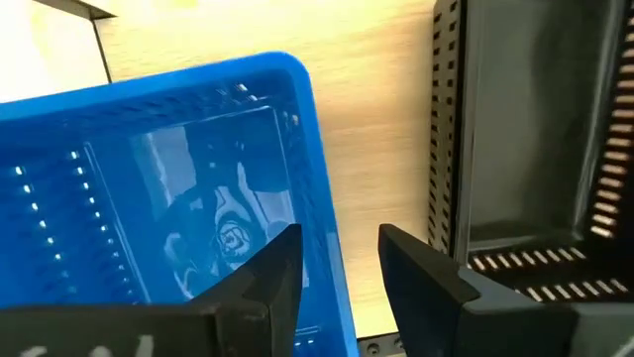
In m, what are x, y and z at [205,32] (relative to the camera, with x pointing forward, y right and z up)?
(0.144, -0.049, 0.067)

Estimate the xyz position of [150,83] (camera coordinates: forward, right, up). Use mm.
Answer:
(84, -43, 25)

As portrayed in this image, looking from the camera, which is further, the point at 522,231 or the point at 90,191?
the point at 522,231

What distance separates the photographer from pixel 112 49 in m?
0.142

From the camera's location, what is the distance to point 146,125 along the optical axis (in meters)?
0.149

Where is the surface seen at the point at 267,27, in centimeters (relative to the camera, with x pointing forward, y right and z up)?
(14.6, -2.2, 7.0)

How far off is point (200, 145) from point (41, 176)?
6.8 centimetres

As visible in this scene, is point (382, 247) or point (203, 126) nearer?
point (382, 247)

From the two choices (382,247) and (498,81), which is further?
(498,81)

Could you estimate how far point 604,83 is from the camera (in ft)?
0.551

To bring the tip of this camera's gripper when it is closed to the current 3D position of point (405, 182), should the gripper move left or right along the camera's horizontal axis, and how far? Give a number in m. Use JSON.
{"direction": "right", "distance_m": 0.038}

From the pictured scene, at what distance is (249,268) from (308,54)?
112 millimetres

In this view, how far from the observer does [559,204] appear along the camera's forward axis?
0.613 ft

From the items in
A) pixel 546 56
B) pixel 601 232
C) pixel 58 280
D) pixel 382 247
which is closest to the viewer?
pixel 382 247

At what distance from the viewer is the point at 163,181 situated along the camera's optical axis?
0.162 metres

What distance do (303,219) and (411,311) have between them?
0.303 ft

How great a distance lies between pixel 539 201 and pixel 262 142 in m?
0.161

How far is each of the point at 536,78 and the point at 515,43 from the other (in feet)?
0.074

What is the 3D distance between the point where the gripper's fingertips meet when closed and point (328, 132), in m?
0.067

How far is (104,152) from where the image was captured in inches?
6.14

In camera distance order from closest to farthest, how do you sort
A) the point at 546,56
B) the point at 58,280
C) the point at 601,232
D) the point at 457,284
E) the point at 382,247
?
1. the point at 457,284
2. the point at 382,247
3. the point at 58,280
4. the point at 546,56
5. the point at 601,232

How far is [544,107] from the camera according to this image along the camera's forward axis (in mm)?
170

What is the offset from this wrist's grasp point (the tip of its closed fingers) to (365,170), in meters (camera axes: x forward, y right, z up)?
(0.060, 0.015, 0.024)

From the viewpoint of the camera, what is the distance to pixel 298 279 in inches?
3.54

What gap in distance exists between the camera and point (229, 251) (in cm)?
17.3

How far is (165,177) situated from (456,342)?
14.7cm

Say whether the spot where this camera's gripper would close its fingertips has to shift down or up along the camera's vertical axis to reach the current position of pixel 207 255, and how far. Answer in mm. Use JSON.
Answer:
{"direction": "down", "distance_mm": 22}
